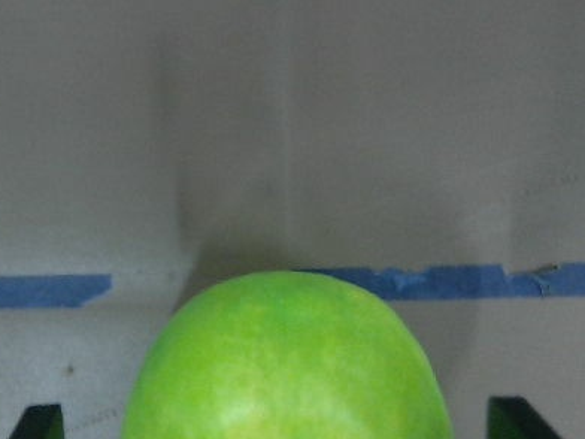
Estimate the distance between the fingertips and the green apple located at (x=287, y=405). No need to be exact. I'd put it at 1 inch.
